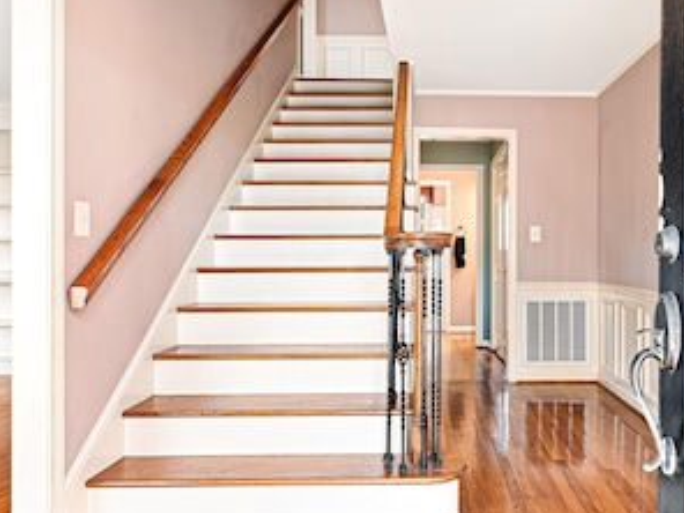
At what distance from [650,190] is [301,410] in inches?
106

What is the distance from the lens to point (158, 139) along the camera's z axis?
3426mm

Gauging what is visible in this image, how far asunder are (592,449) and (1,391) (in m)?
4.64

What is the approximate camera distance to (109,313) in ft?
9.55

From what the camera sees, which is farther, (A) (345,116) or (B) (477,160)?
(B) (477,160)

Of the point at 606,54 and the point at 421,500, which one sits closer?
the point at 421,500

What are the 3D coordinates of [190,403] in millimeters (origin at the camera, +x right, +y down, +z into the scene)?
(-609, 619, 3063)

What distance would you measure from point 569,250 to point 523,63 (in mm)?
1639

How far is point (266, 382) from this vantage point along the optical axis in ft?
10.4

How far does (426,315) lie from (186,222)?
4.60ft

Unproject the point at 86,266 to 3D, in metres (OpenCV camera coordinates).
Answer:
(-0.90, 0.04, 2.73)

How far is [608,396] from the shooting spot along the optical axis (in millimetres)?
4856

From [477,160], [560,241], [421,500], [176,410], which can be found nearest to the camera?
[421,500]

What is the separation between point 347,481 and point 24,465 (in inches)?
41.6

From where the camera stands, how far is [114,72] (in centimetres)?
298

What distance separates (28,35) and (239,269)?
64.5 inches

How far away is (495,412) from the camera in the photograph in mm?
4453

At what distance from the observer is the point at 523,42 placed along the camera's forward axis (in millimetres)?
4282

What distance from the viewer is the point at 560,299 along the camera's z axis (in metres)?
5.53

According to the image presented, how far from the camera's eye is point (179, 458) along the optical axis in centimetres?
289

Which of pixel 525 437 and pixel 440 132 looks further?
pixel 440 132

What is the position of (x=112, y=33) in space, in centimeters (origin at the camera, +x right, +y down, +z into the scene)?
(-87, -87, 298)

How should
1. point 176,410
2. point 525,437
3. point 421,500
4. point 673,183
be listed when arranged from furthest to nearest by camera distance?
point 525,437 > point 176,410 > point 421,500 > point 673,183
